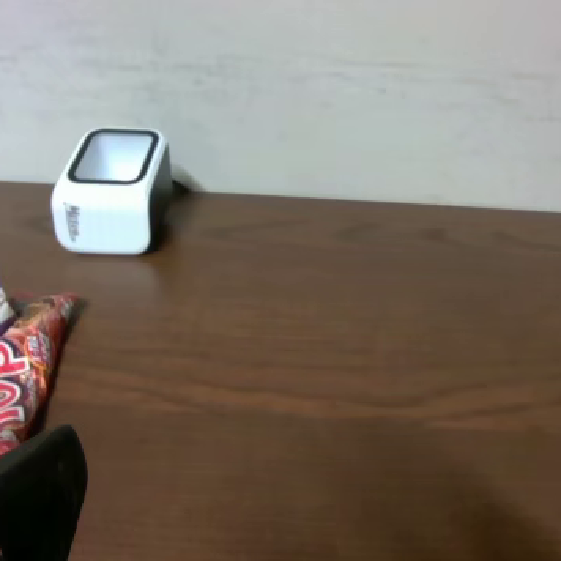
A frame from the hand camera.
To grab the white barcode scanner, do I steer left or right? left
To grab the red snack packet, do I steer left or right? left
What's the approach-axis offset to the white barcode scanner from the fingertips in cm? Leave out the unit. 37.7
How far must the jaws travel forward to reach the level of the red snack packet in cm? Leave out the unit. 16.6
